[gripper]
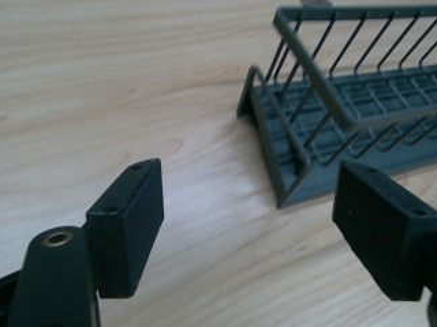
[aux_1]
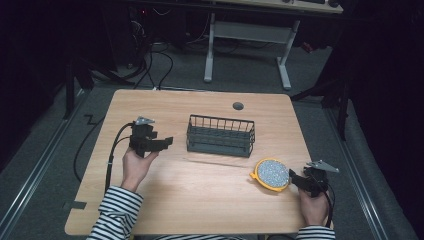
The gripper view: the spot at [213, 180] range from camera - 23.0cm.
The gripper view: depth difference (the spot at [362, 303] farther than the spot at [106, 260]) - 13.3cm.
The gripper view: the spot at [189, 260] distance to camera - 19.8cm.
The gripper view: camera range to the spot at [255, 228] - 21.8cm.
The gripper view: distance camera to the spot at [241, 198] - 22.8cm.
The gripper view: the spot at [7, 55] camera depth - 25.3cm.
